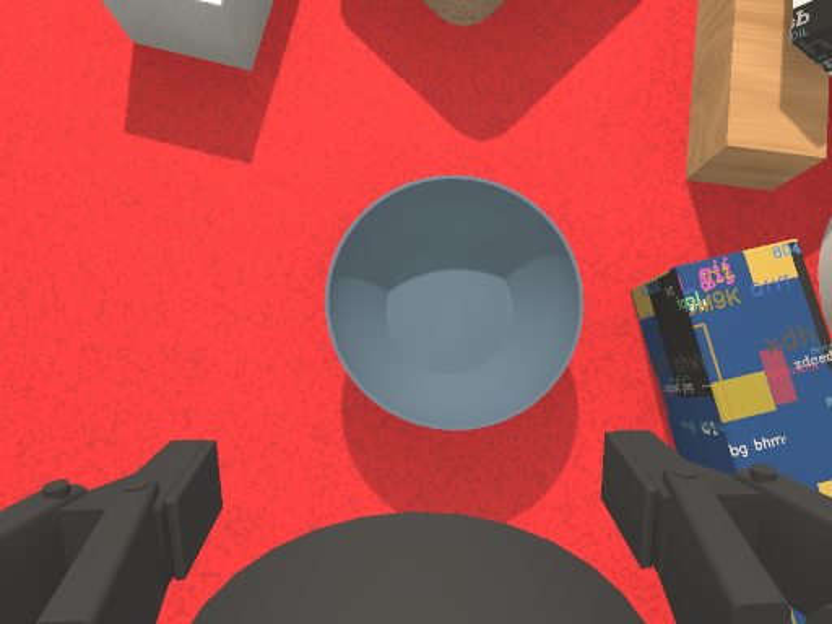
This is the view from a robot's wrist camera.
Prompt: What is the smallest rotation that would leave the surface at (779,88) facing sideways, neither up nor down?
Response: 90°

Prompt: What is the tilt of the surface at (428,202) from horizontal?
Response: 57°

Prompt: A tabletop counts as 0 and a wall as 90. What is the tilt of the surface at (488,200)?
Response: 61°

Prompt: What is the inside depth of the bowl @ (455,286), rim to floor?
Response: 1.0 inches

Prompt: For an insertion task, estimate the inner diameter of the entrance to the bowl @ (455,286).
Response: 3.1 inches

